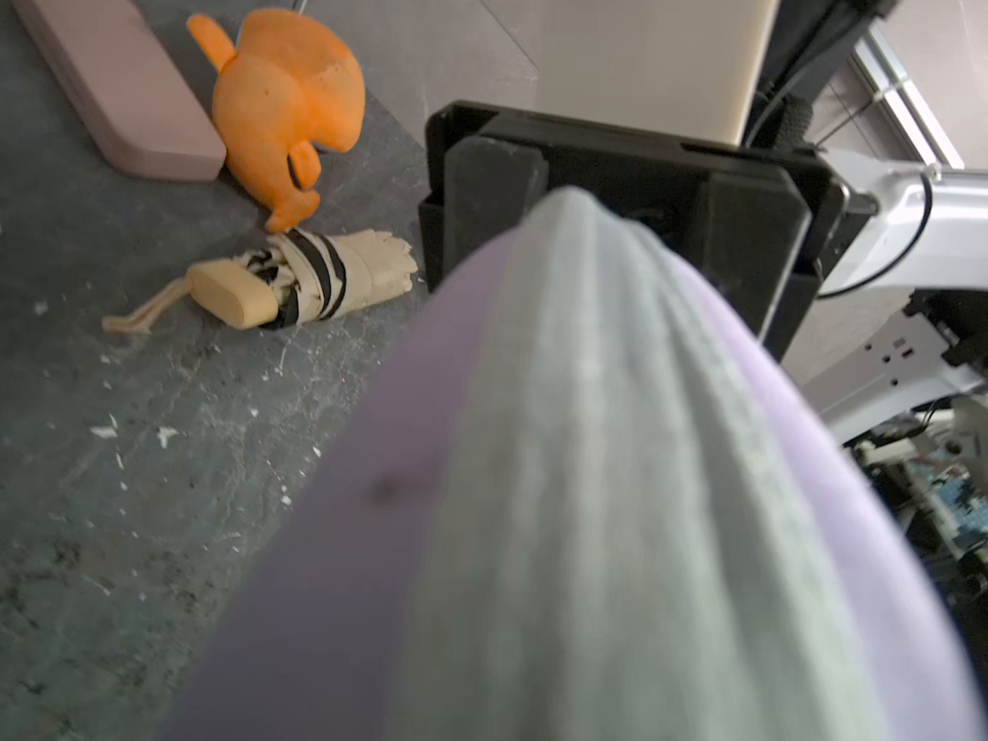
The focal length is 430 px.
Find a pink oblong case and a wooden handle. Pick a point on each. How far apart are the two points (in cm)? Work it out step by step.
Pink oblong case: at (117, 86), depth ≈ 30.5 cm
Wooden handle: at (234, 295), depth ≈ 27.6 cm
Offset across the image ≈ 17.7 cm
Depth offset = 30.5 - 27.6 = 2.9 cm
Total distance = √(offset across the image² + depth offset²) = √(17.7² + 2.9²) = 17.9 cm
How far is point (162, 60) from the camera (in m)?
0.345
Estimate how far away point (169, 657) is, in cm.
20.5
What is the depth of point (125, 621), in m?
0.201
